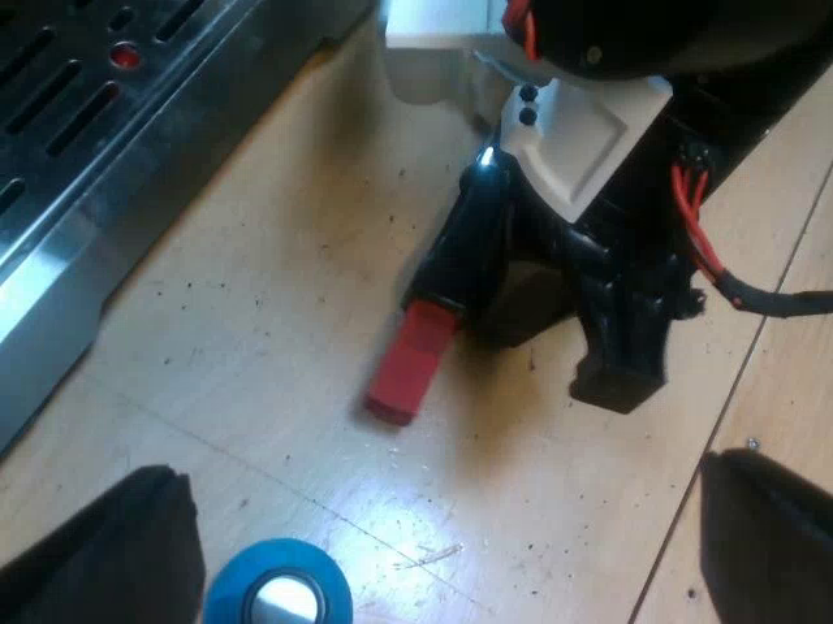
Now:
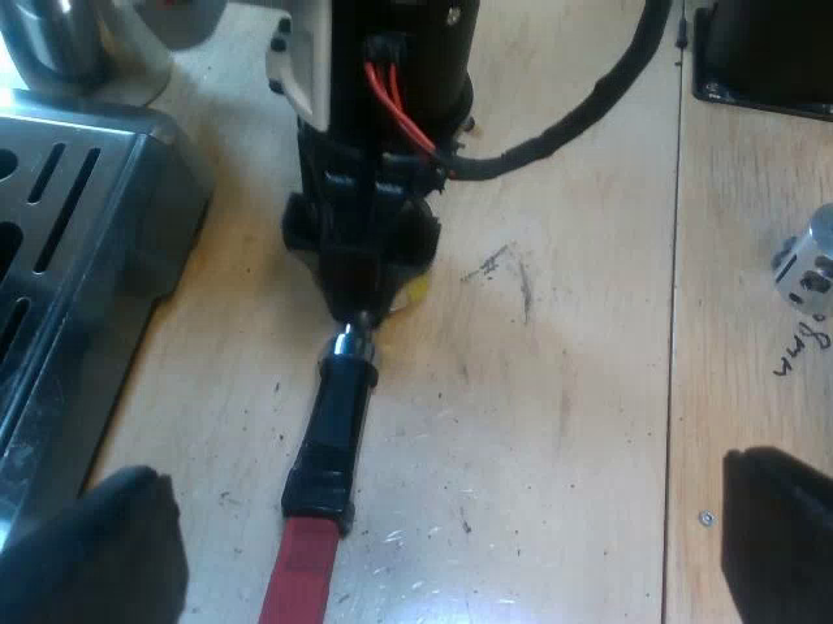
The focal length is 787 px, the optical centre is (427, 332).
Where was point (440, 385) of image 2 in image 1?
hidden
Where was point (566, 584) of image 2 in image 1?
[603, 448]
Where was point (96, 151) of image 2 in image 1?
out of view
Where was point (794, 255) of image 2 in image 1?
out of view
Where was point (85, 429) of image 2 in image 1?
[228, 128]
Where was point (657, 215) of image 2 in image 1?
[815, 161]
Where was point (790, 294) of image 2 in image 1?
out of view
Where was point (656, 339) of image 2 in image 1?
[769, 273]
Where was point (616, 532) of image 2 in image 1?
[665, 423]
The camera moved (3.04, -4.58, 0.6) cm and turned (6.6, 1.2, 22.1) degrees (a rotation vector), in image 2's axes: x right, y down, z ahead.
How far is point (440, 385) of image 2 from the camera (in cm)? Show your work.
Same point in image 1: hidden, so can't triangulate
Depth by eye ~ 36.0 cm
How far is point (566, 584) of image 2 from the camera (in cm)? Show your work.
Same point in image 1: (603, 448)
Lens distortion: small
Corrected for the turn = (603, 448) rotated by (-6.6, -1.2, -22.1) degrees = (638, 466)
Disparity in y = 466 - 584 = -118 px
Pixels from centre = 466 - 332 = 134 px
Depth = (focal length * move down - pixels from centre * move ahead) / disparity = (787 * (-4.58) - 134 * 0.6) / (-118) = (-3604.46 - 80.4) / (-118) = -3684.86 / (-118) = 31.2 cm
